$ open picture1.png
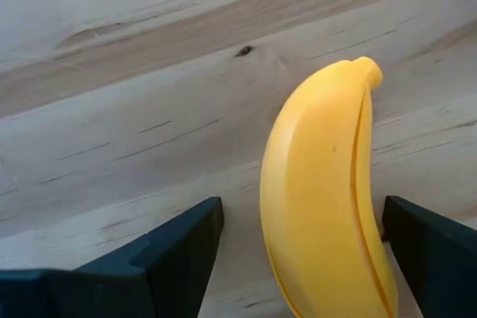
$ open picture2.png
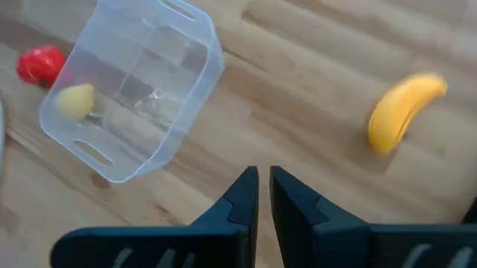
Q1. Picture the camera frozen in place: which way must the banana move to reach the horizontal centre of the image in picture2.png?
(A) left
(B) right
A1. A

